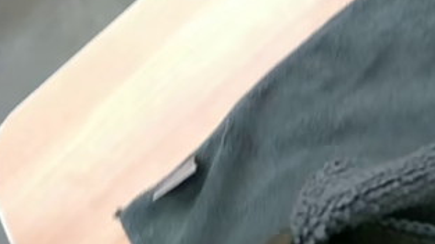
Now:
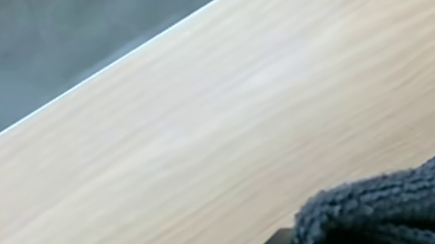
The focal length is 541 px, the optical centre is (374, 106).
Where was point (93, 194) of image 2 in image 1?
[156, 61]
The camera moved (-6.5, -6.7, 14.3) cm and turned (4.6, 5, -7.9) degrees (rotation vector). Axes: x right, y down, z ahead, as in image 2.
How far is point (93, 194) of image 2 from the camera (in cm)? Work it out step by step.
Same point in image 1: (156, 61)
Lens distortion: small
Corrected for the turn = (156, 61) rotated by (-4.6, -5, 7.9) degrees = (106, 70)
Shift in y = 70 - 194 = -124 px
Pixels from centre = 70 - 106 = -36 px
Depth = (focal length × move down - pixels from centre × move ahead) / shift = (541 × (-6.7) - (-36) × 14.3) / (-124) = (-3624.7 - (-514.8)) / (-124) = -3109.9 / (-124) = 25.1 cm
